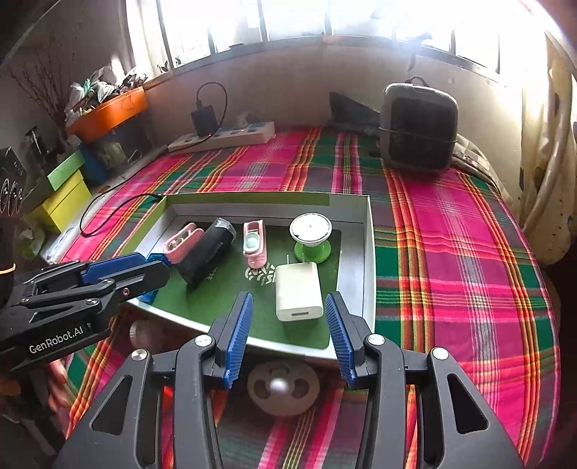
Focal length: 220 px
Not the pixel distance, the real one: how far is the spot at pixel column 314, row 159 from the spot at pixel column 250, row 272? A rough figure will do. -> Approximately 0.23 metres.
Say whether the spot at pixel column 245, row 423 is located less than 0.05 metres from the camera that shot this. True or false? -> False.
I'd like the distance from the camera to the spot at pixel column 254, row 53. A rough figure will do. -> Approximately 0.36 metres.
Can you estimate how far the spot at pixel column 197, row 252 is from the spot at pixel column 250, row 350? A rough figure will do. -> Approximately 0.10 metres.
